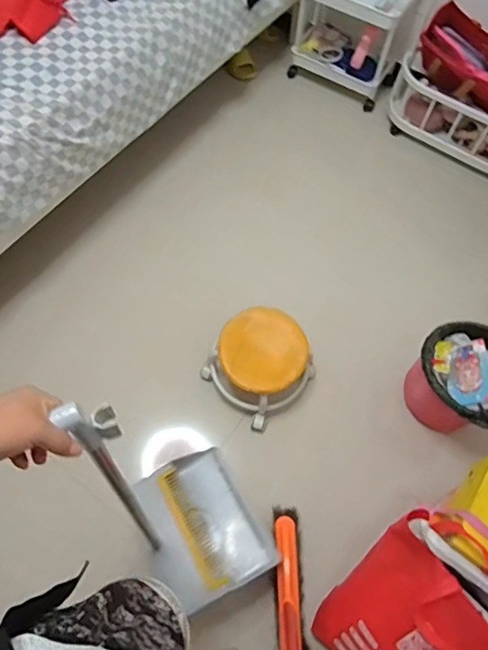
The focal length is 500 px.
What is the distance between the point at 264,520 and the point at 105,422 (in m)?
0.863

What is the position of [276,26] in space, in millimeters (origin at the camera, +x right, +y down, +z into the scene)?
(149, -1362, 2176)

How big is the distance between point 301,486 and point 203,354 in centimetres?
52.7

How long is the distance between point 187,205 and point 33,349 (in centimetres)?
70.1

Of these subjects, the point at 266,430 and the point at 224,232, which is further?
the point at 224,232

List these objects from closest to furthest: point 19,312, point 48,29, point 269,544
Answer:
point 269,544
point 48,29
point 19,312

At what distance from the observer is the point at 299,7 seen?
6.874ft

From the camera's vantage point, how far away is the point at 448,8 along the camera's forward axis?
1752 millimetres

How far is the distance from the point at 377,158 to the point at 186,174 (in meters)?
0.933

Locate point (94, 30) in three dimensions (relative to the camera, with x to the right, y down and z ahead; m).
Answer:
(-0.447, -0.880, 1.414)

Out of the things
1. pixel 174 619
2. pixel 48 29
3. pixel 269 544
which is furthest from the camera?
pixel 48 29

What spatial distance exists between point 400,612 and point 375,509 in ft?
1.323

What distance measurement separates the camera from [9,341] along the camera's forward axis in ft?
5.306

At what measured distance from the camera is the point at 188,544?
1.138 m

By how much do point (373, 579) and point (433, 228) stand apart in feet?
4.811

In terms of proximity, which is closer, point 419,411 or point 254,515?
point 254,515

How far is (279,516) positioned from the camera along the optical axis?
1323 millimetres

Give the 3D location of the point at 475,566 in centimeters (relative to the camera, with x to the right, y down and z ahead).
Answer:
(47.4, 49.1, 109.0)

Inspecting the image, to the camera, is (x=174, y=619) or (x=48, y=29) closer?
(x=174, y=619)

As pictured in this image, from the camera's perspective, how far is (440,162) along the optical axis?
2.130 metres

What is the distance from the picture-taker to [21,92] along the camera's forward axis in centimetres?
128.3

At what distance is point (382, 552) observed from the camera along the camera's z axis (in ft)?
3.950

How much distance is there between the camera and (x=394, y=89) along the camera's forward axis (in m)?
2.089
